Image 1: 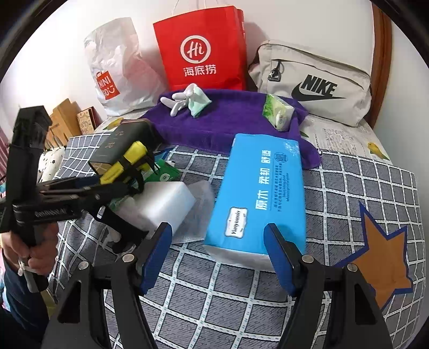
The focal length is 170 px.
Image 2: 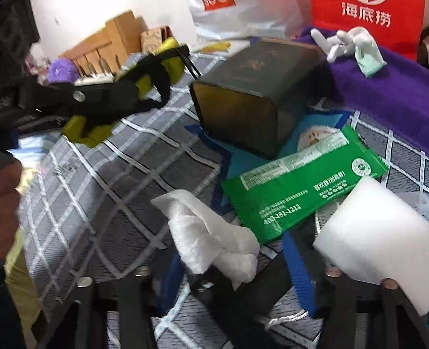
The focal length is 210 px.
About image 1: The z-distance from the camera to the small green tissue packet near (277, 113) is 11.0 inches.
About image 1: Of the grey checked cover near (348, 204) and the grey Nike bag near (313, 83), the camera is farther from the grey Nike bag.
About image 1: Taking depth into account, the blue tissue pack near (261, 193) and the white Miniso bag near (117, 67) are 18.8 inches apart.
